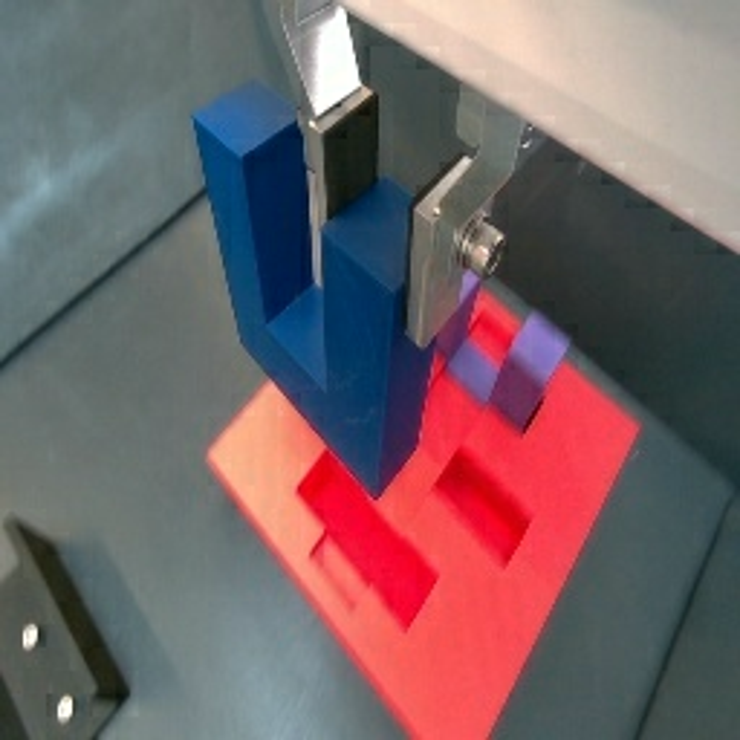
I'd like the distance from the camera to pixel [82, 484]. approximately 37.6 cm
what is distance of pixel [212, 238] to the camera approximately 47.6 cm
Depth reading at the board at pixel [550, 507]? approximately 31.5 cm
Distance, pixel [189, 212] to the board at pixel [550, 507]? approximately 41.8 cm
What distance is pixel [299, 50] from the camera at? approximately 12.0 cm
